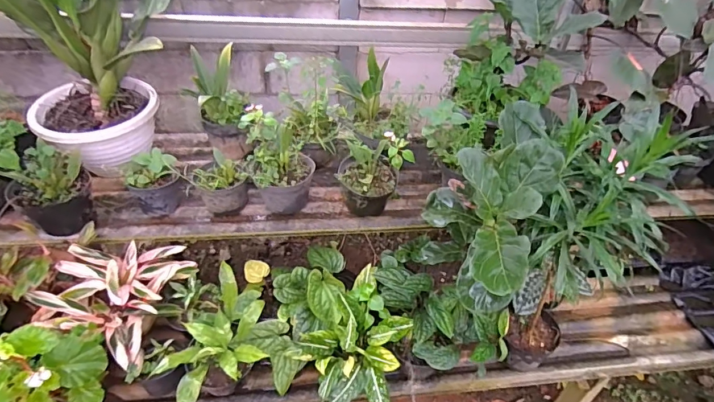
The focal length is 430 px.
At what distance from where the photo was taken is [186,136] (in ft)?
5.16

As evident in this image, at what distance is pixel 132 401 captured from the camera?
117.7 centimetres

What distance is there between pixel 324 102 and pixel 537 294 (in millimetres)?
923

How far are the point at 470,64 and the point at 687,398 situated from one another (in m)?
1.63

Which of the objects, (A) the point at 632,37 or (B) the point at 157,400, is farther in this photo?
(A) the point at 632,37

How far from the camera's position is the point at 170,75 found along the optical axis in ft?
6.13

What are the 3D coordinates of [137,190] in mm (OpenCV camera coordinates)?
(-596, -28, 1201)

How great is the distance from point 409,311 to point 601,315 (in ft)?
2.54

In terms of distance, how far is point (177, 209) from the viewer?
1.29m

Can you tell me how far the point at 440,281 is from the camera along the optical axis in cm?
127.3

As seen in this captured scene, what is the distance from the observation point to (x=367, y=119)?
1401 millimetres

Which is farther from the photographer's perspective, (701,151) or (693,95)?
(693,95)

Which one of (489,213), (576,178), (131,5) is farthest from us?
(131,5)

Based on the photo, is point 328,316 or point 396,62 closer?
point 328,316

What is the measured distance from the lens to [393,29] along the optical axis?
1341 mm

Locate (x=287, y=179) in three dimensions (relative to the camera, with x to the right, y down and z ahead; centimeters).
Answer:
(-19.8, -6.2, 124.9)

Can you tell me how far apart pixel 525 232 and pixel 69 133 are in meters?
1.27

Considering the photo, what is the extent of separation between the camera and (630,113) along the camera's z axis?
55.26 inches

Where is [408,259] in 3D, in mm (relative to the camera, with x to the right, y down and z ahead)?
(167, 189, 1363)

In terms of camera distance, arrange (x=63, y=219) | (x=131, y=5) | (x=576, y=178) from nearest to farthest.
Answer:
(x=576, y=178) < (x=63, y=219) < (x=131, y=5)

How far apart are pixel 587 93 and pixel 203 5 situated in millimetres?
1472

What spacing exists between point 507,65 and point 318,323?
37.26 inches

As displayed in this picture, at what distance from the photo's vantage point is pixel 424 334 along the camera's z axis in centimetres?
107.7
